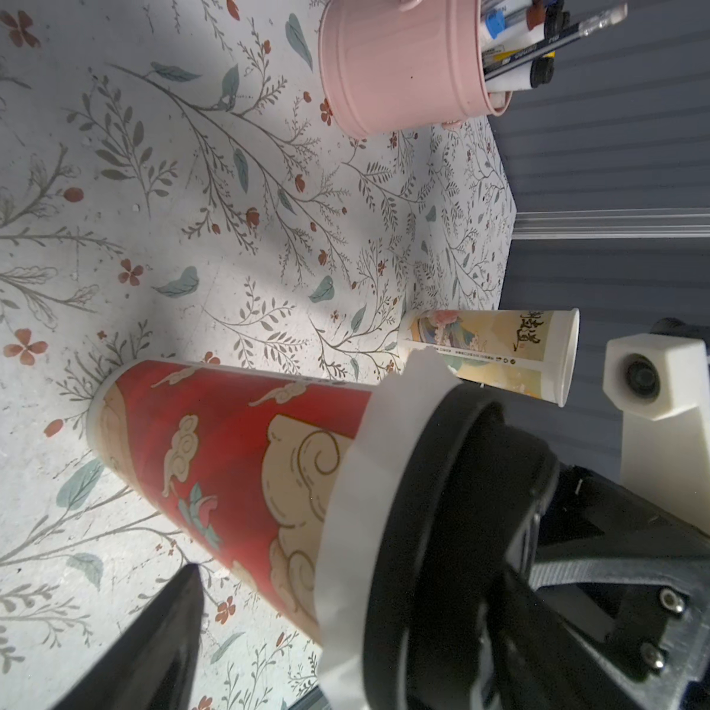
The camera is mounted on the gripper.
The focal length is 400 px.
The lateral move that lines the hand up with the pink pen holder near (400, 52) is 4.0 cm to the right.
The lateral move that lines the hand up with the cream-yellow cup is 16.2 cm to the right.
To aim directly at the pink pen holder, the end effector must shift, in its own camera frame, up.
